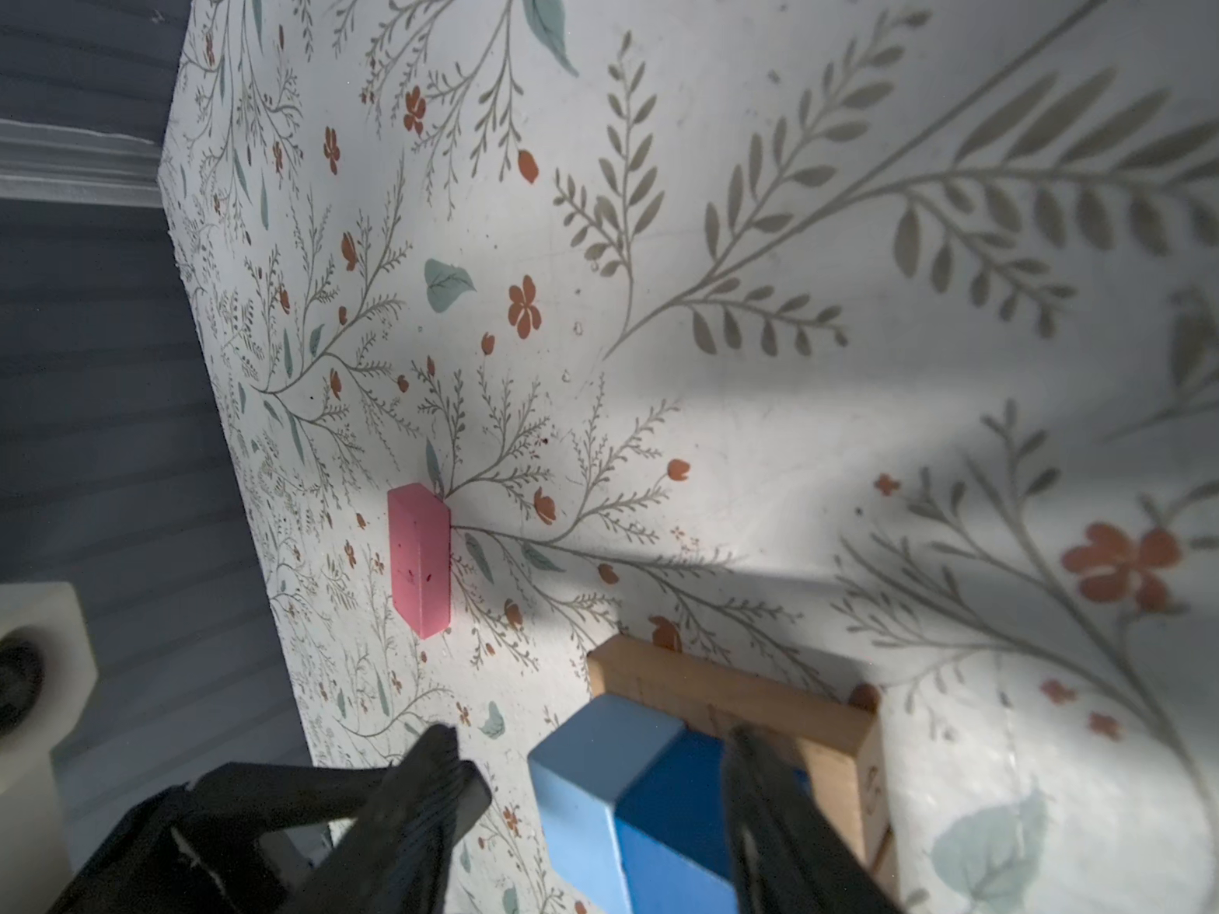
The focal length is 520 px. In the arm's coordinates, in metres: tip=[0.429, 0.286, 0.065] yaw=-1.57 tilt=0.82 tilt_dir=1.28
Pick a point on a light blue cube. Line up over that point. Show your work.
Light blue cube: at (606, 746)
Going straight down, the gripper lands at: (739, 630)
Offset right in the image ~ -0.017 m
Offset up in the image ~ -0.023 m
Image right, in the arm's axes = (cos(yaw), sin(yaw)) = (cos(-1.57), sin(-1.57)) = (0.001, -1.000)
Image up, in the arm's axes = (-sin(yaw), cos(yaw)) = (1.000, 0.001)
Move = offset right * image right + offset up * image up = -0.017 * (0.001, -1.000) + (-0.023) * (1.000, 0.001) = (-0.023, 0.017) m
Target = tip + move = (0.429, 0.286) + (-0.023, 0.017) = (0.406, 0.303) m
Length of the move = sqrt((-0.023)**2 + 0.017**2) = 0.029 m
Lined up before moving (within 0.02 m)? 0.029 >= 0.02, so no
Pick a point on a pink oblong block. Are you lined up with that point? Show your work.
Pink oblong block: at (419, 513)
Going straight down, the gripper lands at: (739, 630)
Offset right in the image ~ -0.141 m
Offset up in the image ~ -0.005 m (measured in the arm's xy plane; from this camera angle, the point appears above the landing spot)
Image right, in the arm's axes = (cos(yaw), sin(yaw)) = (cos(-1.57), sin(-1.57)) = (0.001, -1.000)
Image up, in the arm's axes = (-sin(yaw), cos(yaw)) = (1.000, 0.001)
Move = offset right * image right + offset up * image up = -0.141 * (0.001, -1.000) + (-0.005) * (1.000, 0.001) = (-0.005, 0.141) m
Target = tip + move = (0.429, 0.286) + (-0.005, 0.141) = (0.424, 0.427) m
Length of the move = sqrt((-0.005)**2 + 0.141**2) = 0.141 m
Lined up (within 0.02 m)? 0.141 >= 0.02, so no
